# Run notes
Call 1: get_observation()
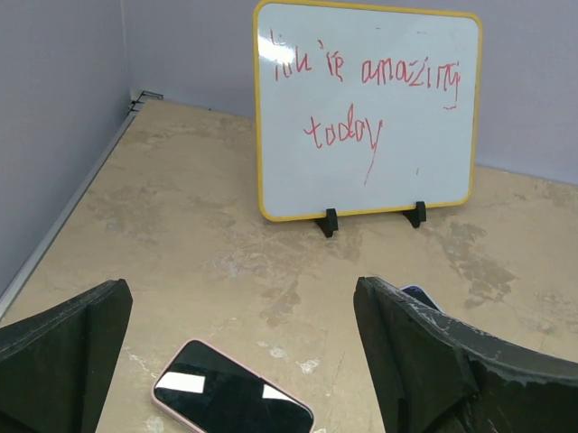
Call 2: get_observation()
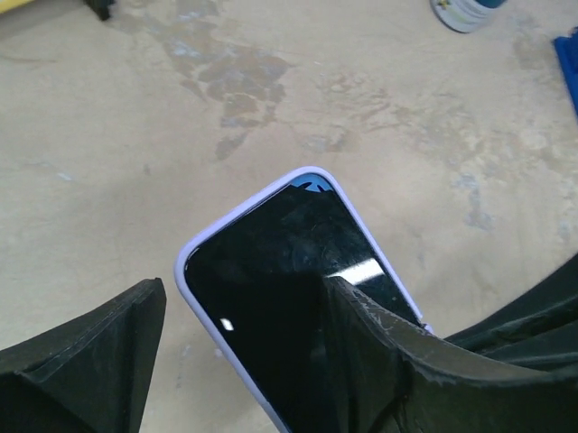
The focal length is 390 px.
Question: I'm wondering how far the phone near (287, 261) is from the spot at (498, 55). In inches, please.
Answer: 17.3

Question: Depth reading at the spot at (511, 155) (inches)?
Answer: 16.5

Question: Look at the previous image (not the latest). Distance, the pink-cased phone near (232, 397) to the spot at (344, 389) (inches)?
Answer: 4.7

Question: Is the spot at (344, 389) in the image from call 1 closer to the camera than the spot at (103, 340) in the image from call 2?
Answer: no

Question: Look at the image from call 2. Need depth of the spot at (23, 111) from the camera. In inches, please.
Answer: 9.8

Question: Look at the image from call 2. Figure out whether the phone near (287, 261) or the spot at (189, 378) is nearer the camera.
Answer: phone near (287, 261)

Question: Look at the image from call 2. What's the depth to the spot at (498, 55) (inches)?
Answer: 18.0

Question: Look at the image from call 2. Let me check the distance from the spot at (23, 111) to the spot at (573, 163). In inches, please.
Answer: 21.1

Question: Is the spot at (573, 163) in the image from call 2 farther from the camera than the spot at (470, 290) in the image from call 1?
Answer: no

